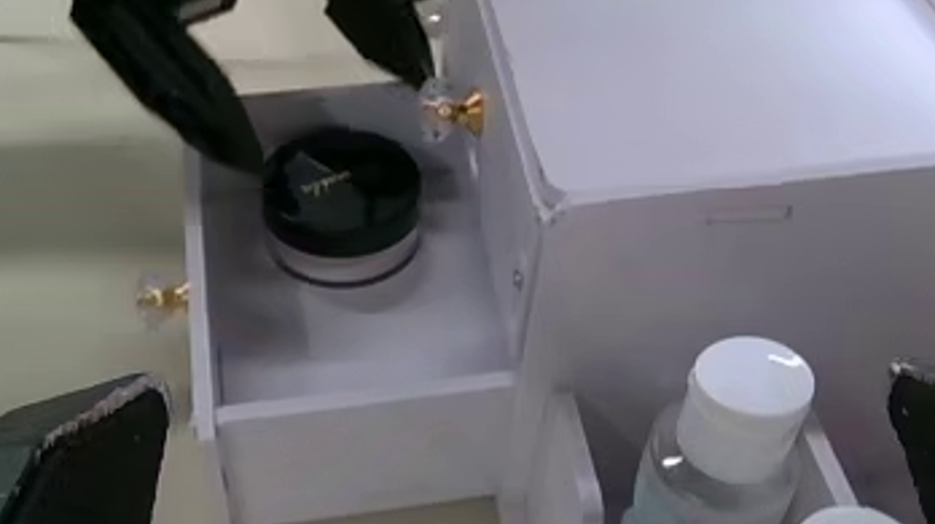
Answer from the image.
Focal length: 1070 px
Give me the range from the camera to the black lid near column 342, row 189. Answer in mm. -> ~346 millimetres
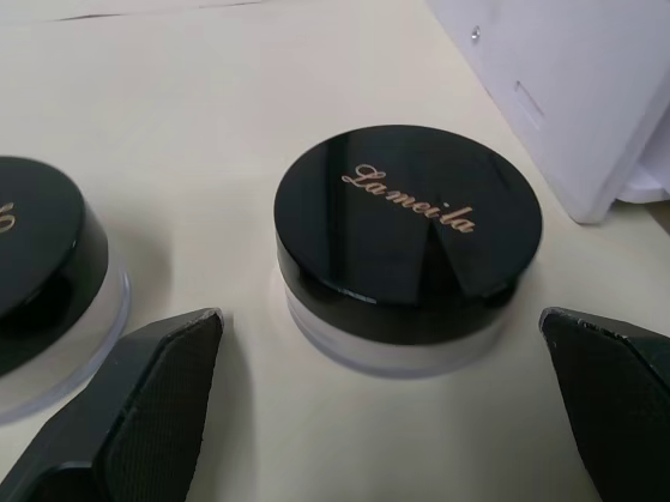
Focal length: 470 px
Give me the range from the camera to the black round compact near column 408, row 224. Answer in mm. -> ~85 millimetres
